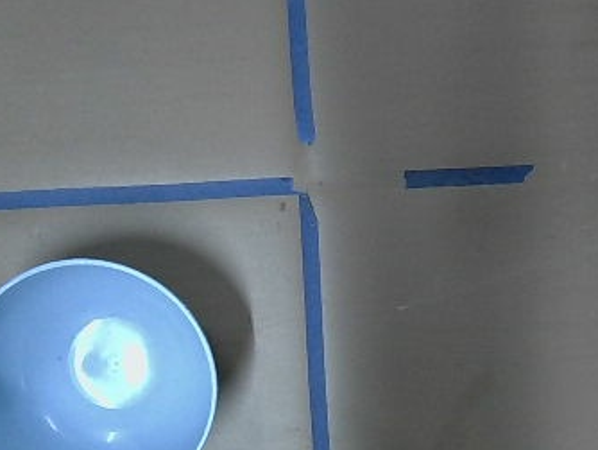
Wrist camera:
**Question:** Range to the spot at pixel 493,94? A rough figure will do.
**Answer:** 46 centimetres

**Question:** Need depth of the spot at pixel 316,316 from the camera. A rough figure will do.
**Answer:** 48 centimetres

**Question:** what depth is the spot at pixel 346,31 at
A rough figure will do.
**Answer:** 47 centimetres

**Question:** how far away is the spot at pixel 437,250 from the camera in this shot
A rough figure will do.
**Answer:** 47 centimetres

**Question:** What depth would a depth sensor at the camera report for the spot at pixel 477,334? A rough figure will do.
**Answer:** 48 centimetres

